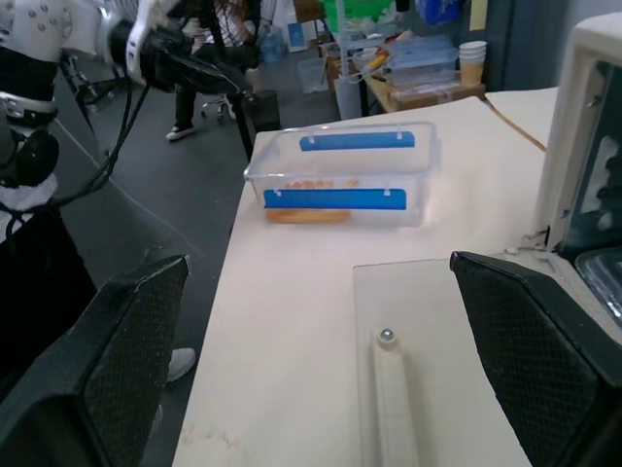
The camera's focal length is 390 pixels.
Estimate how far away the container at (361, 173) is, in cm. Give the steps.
Physical span ≈ 19.7 cm
Edge pixels: (245, 173), (431, 173)
Span in the image = 431 − 245 = 186 px
Distance = focal length × physical span ÷ span in the image = 390 × 19.7 ÷ 186 = 41.3 cm
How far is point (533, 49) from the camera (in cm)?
87.3
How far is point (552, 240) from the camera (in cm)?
28.1
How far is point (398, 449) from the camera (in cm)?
21.0
